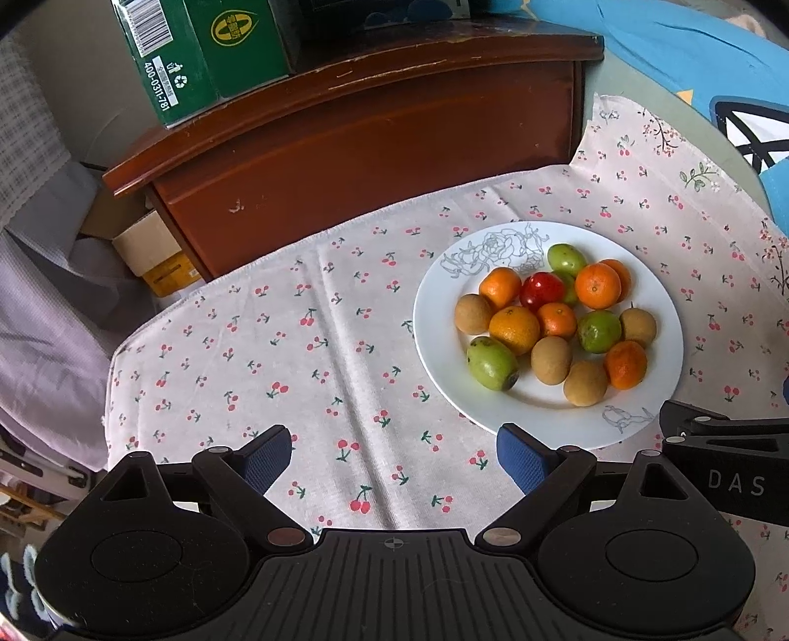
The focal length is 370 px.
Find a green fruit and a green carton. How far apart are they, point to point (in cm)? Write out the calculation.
Green fruit: pixel (491, 364), depth ≈ 21.1 cm
Green carton: pixel (198, 54), depth ≈ 18.1 cm
Difference across the image ≈ 30.3 cm
Depth difference = 21.1 - 18.1 = 3.0 cm
Distance = √(difference across the image² + depth difference²) = √(30.3² + 3.0²) = 30.4 cm
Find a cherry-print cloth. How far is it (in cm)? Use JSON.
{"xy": [302, 339], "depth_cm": 29.0}
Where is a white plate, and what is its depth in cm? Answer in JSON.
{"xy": [519, 245], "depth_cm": 29.4}
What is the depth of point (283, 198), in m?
0.315
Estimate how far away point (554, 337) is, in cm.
21.9
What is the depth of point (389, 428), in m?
0.233
